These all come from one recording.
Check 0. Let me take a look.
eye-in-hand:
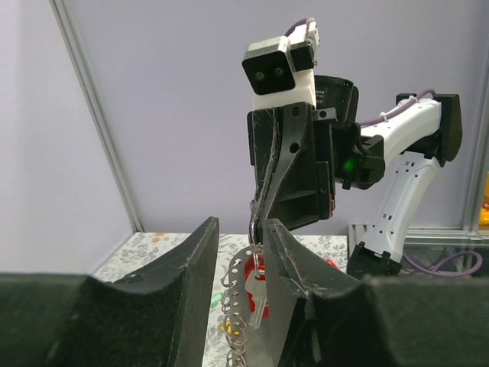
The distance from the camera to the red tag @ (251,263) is 18.8 cm.
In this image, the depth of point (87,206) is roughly 88.6 cm.
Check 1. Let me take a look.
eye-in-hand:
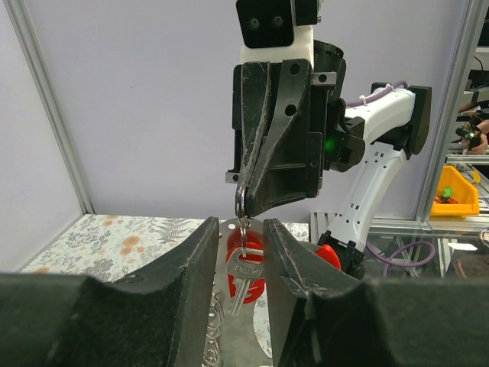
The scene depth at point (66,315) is 3.1 cm.
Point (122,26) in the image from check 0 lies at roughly 79.9 cm from the camera.
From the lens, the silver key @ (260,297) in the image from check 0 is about 18.6 cm away.
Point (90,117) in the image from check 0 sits 90.1 cm from the camera.
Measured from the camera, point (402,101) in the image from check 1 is 45.9 cm away.
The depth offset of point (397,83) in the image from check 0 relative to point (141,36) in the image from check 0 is -10.8 cm.
